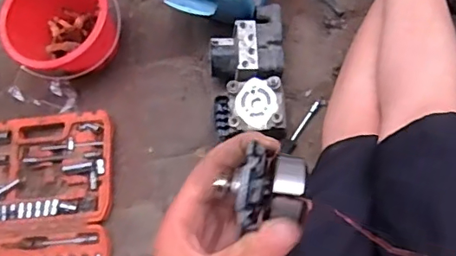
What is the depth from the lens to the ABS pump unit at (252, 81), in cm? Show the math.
Edges: (271, 3), (276, 139)
True size across the view ≈ 22.2 cm
Apparent size = √((276 − 271)² + (139 − 3)²) = 136 px
Focal length ≈ 520 px
Depth = focal length × true size / apparent size = 520 × 22.2 / 136 = 84.9 cm
